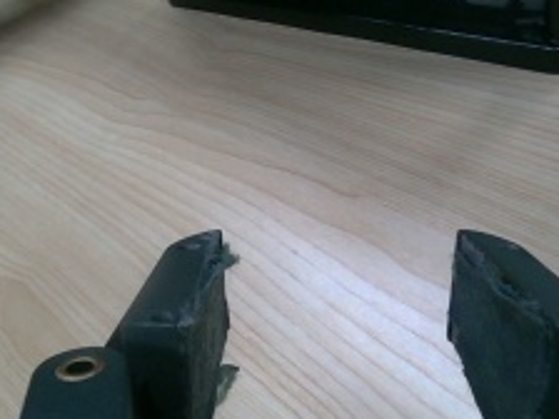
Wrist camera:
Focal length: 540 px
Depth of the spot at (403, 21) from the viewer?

26.1 cm.

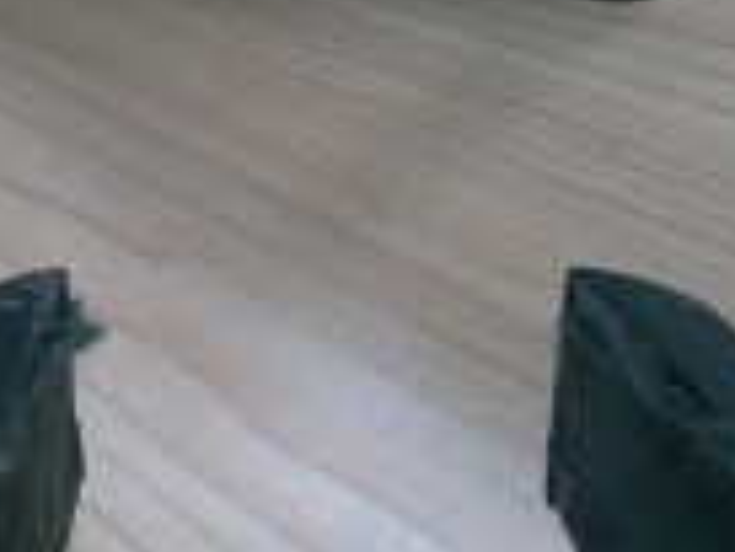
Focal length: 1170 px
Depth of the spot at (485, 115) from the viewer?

21.9 cm.

